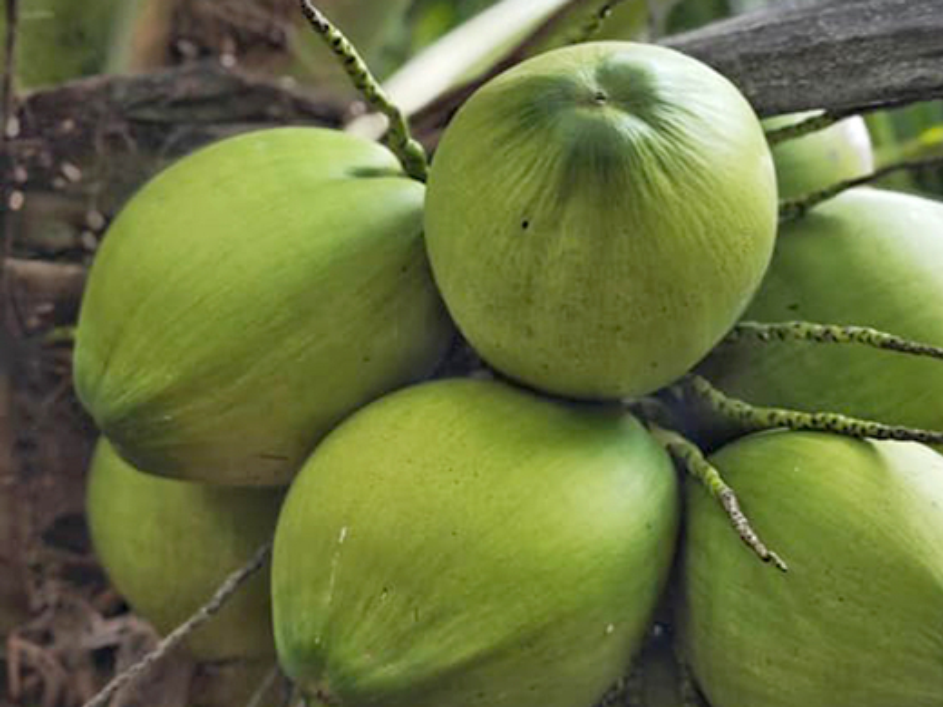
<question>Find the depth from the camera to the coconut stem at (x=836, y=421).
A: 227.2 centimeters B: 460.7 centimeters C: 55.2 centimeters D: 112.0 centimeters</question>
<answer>D</answer>
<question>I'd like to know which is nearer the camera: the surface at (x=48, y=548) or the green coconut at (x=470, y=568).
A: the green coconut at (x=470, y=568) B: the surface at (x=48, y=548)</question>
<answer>A</answer>
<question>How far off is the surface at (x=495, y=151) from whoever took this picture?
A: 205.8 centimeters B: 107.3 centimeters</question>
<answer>B</answer>
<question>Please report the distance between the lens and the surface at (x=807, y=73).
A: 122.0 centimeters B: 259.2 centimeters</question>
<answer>A</answer>
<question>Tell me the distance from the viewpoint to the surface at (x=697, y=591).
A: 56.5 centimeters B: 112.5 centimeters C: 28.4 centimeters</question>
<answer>B</answer>
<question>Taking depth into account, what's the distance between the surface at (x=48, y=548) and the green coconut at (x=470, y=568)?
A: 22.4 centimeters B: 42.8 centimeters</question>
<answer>B</answer>
